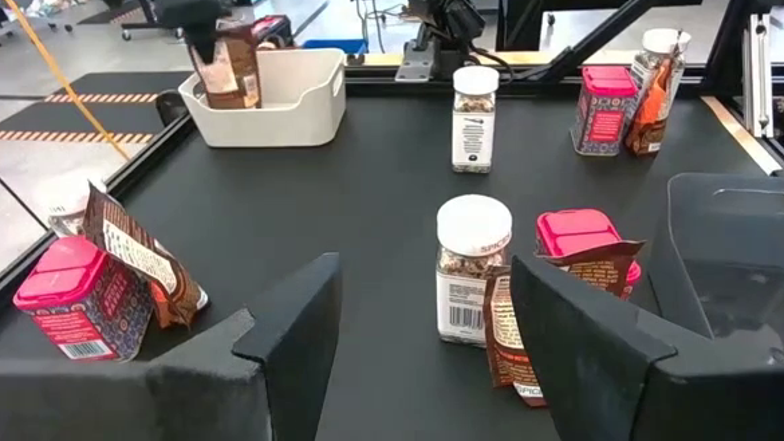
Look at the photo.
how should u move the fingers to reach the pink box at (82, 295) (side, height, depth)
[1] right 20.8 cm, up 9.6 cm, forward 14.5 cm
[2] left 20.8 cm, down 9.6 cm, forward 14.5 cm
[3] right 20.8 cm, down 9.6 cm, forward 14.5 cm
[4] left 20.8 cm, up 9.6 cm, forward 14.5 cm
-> 2
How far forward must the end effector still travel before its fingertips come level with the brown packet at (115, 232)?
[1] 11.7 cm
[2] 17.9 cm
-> 2
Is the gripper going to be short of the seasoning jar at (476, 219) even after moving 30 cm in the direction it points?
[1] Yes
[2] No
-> 2
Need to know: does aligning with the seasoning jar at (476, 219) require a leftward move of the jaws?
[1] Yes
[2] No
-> 2
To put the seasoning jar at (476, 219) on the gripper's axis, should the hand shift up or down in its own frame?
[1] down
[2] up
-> 1
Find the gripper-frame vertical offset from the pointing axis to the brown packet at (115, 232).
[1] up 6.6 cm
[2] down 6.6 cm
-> 2
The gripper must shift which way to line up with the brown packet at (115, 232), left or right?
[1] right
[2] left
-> 2
